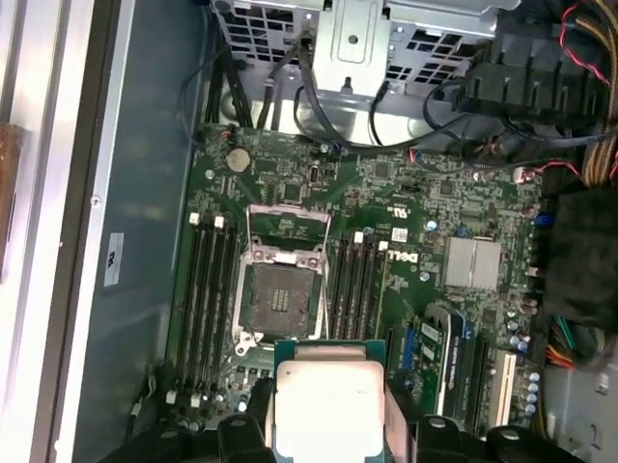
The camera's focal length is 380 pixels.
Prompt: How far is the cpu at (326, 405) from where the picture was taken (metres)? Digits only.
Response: 0.150

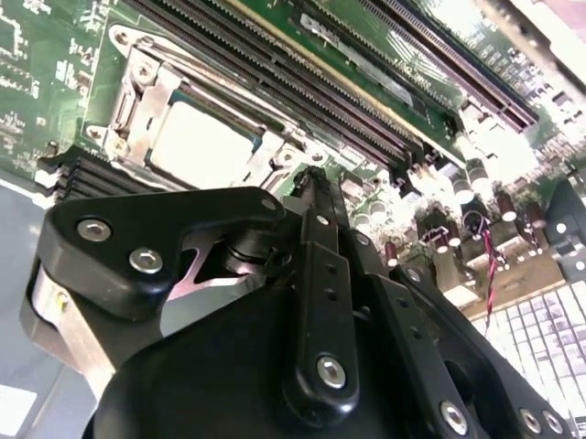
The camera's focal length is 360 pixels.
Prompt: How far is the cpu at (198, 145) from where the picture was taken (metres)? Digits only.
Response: 0.167

